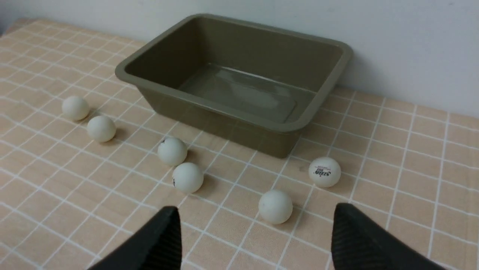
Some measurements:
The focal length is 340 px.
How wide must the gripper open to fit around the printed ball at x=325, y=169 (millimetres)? roughly 38 mm
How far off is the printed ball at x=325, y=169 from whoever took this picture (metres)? roughly 0.424 m
